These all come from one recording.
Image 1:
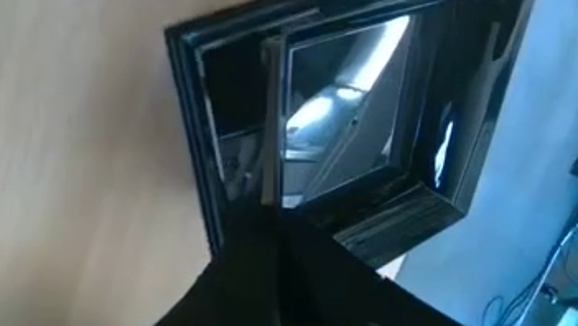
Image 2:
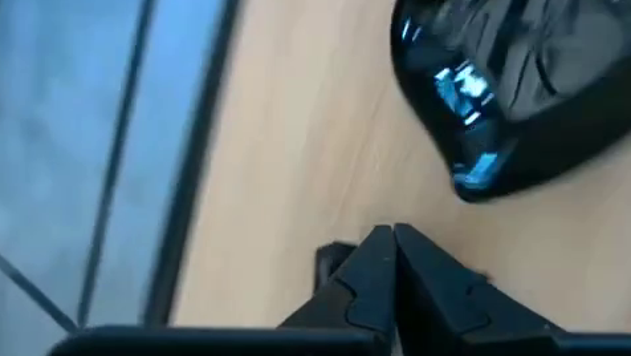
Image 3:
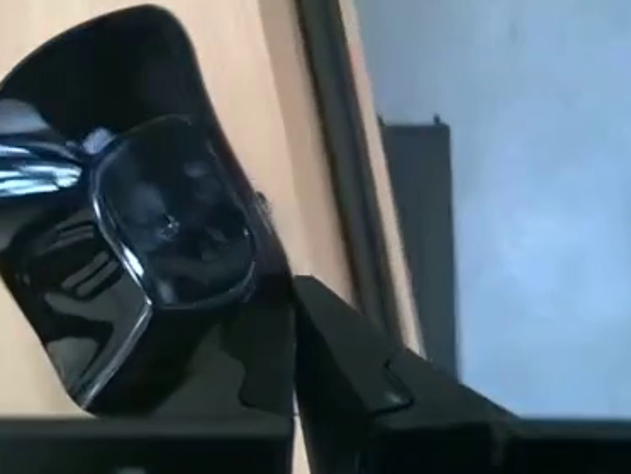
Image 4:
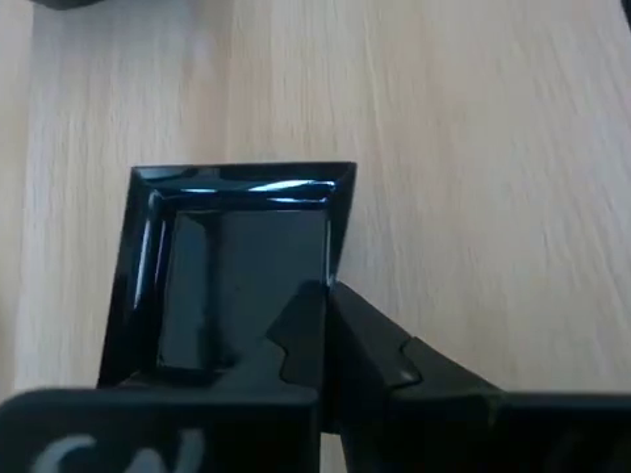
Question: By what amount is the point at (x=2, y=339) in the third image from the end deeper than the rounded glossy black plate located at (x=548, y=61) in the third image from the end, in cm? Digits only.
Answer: 152.0

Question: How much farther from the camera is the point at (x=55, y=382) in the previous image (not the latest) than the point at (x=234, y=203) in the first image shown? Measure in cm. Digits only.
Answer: 13.0

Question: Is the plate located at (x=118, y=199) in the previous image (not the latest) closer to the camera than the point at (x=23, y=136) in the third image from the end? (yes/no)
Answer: yes

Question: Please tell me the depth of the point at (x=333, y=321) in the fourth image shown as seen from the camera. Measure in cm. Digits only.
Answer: 8.8

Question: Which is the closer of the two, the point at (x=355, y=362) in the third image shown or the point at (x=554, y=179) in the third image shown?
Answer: point at (x=355, y=362) in the third image shown

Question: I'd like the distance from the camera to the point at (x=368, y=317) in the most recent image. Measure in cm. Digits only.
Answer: 8.4

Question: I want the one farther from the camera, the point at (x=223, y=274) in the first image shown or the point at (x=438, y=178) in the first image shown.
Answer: point at (x=438, y=178) in the first image shown

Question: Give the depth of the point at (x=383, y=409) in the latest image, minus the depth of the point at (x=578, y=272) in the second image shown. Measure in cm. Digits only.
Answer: -8.4

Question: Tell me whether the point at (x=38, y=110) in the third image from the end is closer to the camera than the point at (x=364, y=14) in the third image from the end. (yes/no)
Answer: no

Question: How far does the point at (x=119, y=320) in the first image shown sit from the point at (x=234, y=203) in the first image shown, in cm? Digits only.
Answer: 8.7

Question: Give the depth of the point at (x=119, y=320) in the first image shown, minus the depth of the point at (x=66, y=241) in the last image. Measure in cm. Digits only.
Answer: 3.3

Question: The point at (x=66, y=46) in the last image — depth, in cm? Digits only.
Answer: 16.5

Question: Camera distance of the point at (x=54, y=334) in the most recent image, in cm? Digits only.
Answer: 15.0

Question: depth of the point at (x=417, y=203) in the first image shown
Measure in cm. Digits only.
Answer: 15.6

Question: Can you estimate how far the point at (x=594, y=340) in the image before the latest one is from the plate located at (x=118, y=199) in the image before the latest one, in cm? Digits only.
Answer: 145.2

